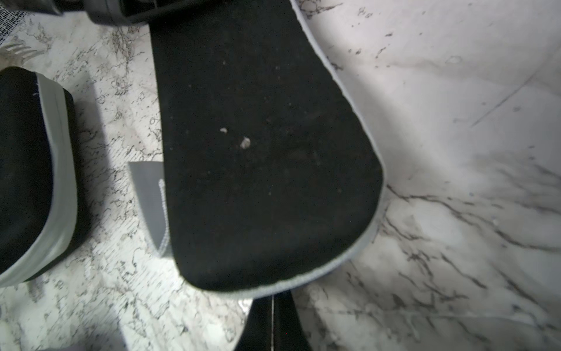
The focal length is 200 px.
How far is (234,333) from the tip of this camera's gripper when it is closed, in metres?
0.034

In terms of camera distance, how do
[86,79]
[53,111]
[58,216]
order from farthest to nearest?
[86,79], [53,111], [58,216]

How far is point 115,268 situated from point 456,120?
219 millimetres

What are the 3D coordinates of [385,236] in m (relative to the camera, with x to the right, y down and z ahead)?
(0.051, 0.028, 0.090)

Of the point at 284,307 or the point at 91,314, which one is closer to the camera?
the point at 284,307

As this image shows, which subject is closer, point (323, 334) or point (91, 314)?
point (323, 334)

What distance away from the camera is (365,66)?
0.115 m

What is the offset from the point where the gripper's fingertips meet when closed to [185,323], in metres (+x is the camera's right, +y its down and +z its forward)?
(-0.049, 0.030, 0.015)

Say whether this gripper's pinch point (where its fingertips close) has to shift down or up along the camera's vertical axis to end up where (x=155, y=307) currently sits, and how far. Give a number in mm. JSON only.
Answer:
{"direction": "down", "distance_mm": 27}

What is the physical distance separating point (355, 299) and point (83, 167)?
235mm

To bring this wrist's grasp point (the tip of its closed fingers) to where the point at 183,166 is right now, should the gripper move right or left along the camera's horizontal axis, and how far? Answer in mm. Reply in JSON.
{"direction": "left", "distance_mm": 45}

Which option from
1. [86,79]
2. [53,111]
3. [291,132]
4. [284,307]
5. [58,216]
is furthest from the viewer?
[86,79]

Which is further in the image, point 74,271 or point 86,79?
point 86,79

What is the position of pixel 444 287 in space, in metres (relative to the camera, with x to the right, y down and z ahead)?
(0.069, 0.044, 0.079)

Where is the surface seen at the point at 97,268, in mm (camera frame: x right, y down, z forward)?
(-127, 67, 142)

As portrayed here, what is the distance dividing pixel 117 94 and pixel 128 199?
0.352ft

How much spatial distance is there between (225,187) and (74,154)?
0.576 ft

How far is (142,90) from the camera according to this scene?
0.179 meters

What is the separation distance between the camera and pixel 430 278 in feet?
0.266

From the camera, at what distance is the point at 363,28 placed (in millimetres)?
122

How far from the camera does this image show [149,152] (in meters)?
0.155

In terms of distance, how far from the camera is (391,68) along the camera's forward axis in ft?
0.359

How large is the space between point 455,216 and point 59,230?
22.8cm

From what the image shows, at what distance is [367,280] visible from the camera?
88 millimetres

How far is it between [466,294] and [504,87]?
87 mm

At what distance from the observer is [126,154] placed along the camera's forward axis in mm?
164

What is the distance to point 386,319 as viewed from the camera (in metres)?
0.082
